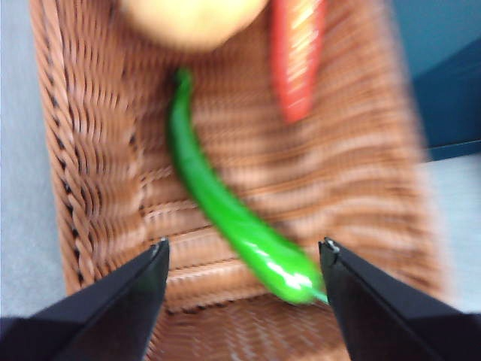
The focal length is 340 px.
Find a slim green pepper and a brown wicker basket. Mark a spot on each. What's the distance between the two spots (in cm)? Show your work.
Slim green pepper: at (229, 212), depth: about 19.8 cm
Brown wicker basket: at (91, 150), depth: about 17.9 cm
Gap in the image plane: about 7.9 cm
Depth gap = 19.8 - 17.9 = 1.9 cm
Distance = sqrt(gap in the image plane^2 + depth gap^2) = sqrt(7.9^2 + 1.9^2) = 8.1 cm
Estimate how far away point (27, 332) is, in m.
0.058
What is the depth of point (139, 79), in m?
0.226
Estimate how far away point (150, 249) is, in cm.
12.0
